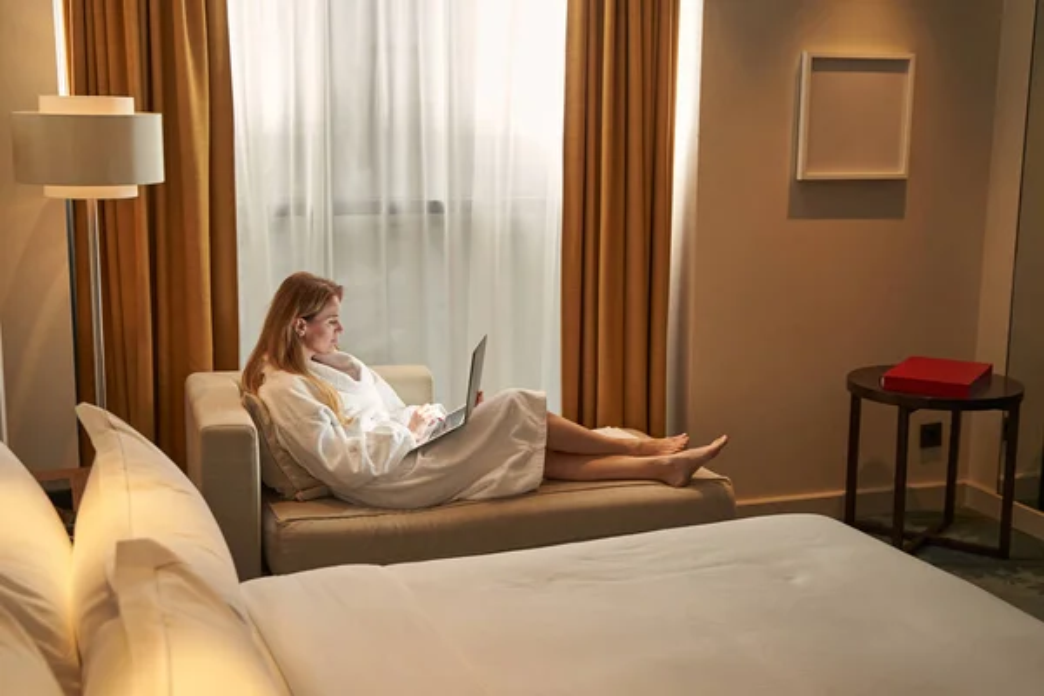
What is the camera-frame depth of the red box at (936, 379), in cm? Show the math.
Opposite edges: (884, 373), (984, 381)
Actual span across the view: about 33.9 cm
Span in pixels = sqrt((984 - 884)^2 + (381 - 373)^2) = 100 px
Focal length: about 1230 px
Depth = focal length * actual span / span in pixels = 1230 * 33.9 / 100 = 417.0 cm
